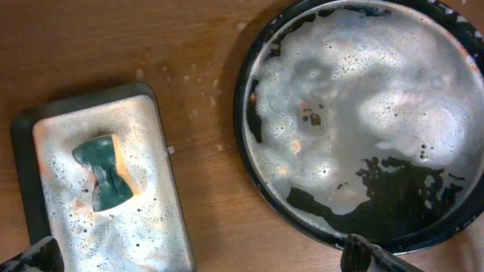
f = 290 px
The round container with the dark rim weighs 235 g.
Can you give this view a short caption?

Two dark-rimmed containers with pale insides sit on a brown wooden surface.

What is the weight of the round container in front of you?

The round container weighs 235 g.

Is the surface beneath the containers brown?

Yes, the surface beneath them is brown.

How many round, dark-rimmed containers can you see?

Just one

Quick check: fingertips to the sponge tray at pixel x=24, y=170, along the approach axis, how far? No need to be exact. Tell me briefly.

25 cm forward.

